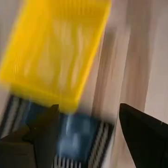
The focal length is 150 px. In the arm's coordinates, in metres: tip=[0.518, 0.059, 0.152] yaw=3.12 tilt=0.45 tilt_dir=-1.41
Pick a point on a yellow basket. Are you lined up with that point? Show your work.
Yellow basket: at (52, 51)
Spot straight below the gripper: (90, 102)
Offset right in the picture ≈ -0.065 m
Offset up in the picture ≈ 0.090 m
Picture right, in the arm's axes = (cos(yaw), sin(yaw)) = (cos(3.12), sin(3.12)) = (-1.000, 0.022)
Picture up, in the arm's axes = (-sin(yaw), cos(yaw)) = (-0.022, -1.000)
Move = offset right · picture right + offset up · picture up = -0.065 · (-1.000, 0.022) + 0.090 · (-0.022, -1.000) = (0.063, -0.091) m
Goal = tip + move = (0.518, 0.059) + (0.063, -0.091) = (0.581, -0.032) m
Length of the move = √(0.063² + (-0.091)²) = 0.111 m
Lined up (within 0.02 m)? 0.111 ≥ 0.02, so no
